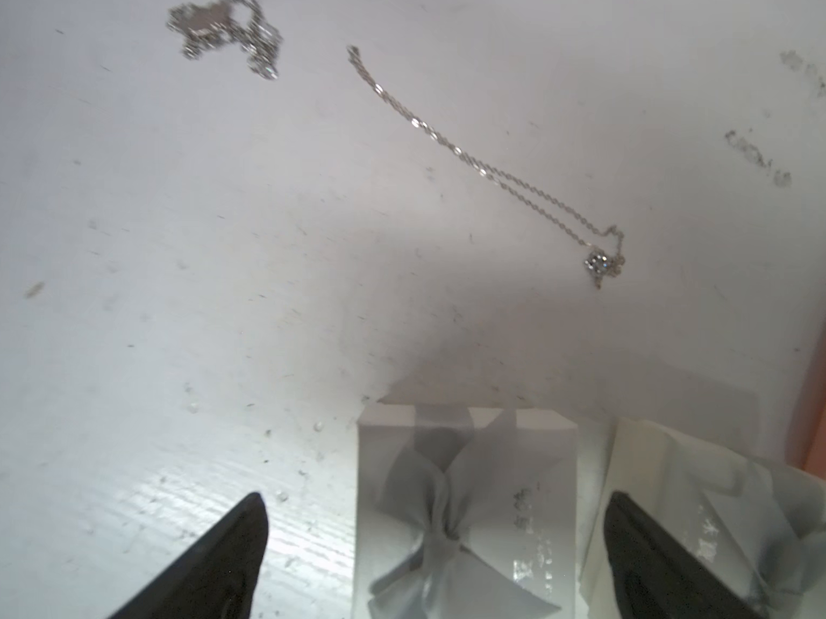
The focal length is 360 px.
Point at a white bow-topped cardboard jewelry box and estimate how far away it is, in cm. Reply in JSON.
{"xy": [466, 475], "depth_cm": 11.5}
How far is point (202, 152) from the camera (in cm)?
15.4
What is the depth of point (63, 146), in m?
0.149
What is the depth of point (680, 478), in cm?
12.2
